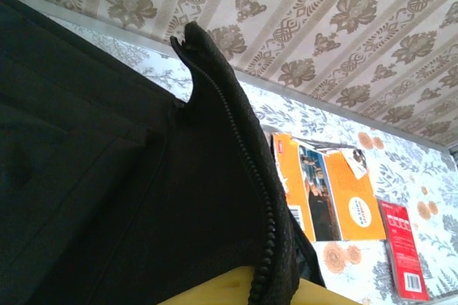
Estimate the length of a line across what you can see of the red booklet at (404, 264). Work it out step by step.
Physical size ≈ 16.2 cm
Edge pixels: (389, 202), (414, 300)
Size in pixels = √((414 - 389)² + (300 - 202)²) = 101 px
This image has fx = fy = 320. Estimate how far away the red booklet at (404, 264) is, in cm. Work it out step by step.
Distance from the camera = focal length × physical size / size in pixels = 320 × 16.2 / 101 = 51.3 cm
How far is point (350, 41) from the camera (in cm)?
50.0
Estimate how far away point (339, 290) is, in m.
0.429
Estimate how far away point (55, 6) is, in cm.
39.5
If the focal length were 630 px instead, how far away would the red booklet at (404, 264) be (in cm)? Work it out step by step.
Distance from the camera = focal length × physical size / size in pixels = 630 × 16.2 / 101 = 101.0 cm
